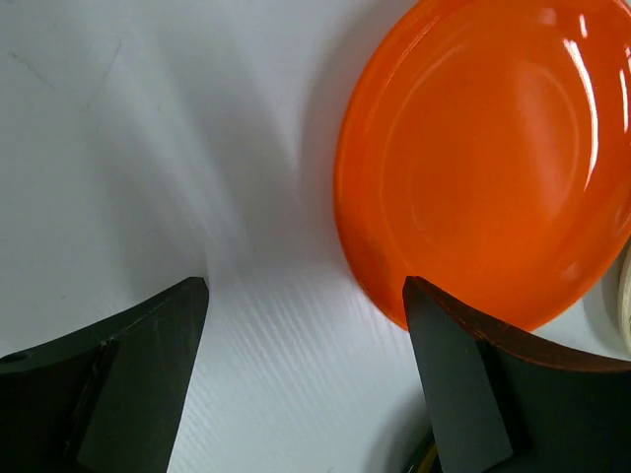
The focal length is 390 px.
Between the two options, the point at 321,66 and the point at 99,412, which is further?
the point at 321,66

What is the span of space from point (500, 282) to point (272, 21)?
0.146 m

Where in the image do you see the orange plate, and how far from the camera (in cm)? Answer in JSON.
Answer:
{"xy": [483, 168], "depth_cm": 16.1}

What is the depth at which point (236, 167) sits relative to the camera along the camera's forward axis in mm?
140

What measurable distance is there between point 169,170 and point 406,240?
9.6cm

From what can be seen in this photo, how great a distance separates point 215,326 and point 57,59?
0.347ft

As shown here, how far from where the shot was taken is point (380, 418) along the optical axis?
19.0 cm

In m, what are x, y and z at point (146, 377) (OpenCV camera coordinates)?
(-0.044, 0.035, 0.098)

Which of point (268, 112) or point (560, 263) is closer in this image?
point (268, 112)

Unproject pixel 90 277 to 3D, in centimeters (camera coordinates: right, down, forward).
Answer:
(-8.3, 1.3, 13.9)

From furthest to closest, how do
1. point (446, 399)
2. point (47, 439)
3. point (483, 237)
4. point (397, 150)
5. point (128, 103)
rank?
point (483, 237) → point (397, 150) → point (128, 103) → point (446, 399) → point (47, 439)

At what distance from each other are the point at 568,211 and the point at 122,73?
191mm

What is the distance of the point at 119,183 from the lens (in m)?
0.132

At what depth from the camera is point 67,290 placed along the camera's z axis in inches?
5.44

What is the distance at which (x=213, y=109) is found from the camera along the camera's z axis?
133 mm

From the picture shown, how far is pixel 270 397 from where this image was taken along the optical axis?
17.2 centimetres

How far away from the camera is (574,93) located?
0.523 feet

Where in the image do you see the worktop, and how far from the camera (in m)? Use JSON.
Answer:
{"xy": [148, 118], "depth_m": 0.129}

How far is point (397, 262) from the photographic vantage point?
0.163m
